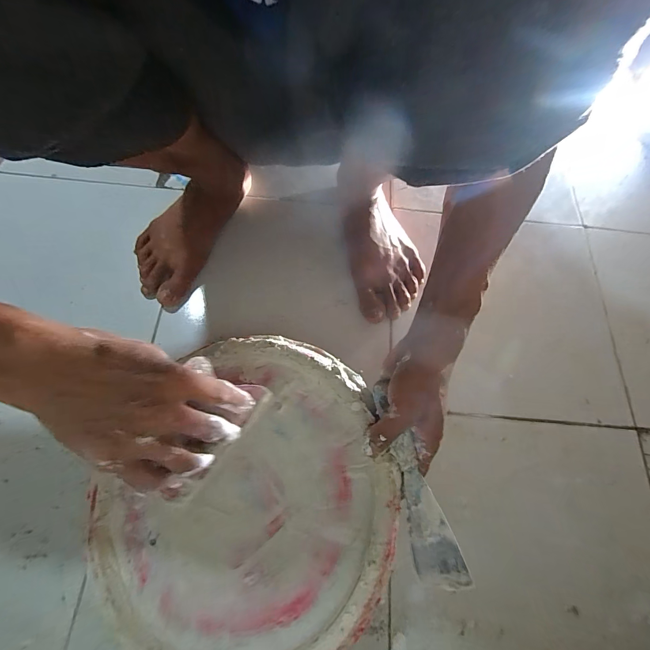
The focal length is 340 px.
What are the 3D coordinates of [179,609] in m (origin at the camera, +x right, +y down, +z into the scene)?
(-0.133, 0.259, 0.306)

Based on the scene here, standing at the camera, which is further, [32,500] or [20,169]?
[20,169]

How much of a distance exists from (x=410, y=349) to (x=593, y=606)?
32.8cm

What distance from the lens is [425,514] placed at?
29.5 centimetres

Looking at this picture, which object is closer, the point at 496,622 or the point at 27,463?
the point at 496,622

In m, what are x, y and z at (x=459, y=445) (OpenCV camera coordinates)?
(0.158, 0.142, 0.395)

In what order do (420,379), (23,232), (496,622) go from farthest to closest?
(23,232) → (496,622) → (420,379)

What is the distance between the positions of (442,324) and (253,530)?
266 mm

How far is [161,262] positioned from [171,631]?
394 mm

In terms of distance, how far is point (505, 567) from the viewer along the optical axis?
1.163 ft

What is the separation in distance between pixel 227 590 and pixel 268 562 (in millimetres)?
43

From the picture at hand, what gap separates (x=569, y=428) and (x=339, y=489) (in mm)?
302

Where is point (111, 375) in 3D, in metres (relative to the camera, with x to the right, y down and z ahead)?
(-0.139, 0.033, 0.219)

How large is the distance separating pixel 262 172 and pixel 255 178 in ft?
0.05

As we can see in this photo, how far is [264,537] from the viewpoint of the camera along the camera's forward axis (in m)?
0.32

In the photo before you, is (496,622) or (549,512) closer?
(496,622)

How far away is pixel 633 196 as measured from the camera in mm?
562

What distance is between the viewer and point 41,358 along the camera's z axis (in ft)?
0.68

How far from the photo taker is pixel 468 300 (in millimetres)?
309

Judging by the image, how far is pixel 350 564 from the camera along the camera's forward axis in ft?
0.98

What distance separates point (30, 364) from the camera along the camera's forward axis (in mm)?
204

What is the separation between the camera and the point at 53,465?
0.37 metres

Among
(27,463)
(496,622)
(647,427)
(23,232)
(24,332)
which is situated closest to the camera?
(24,332)
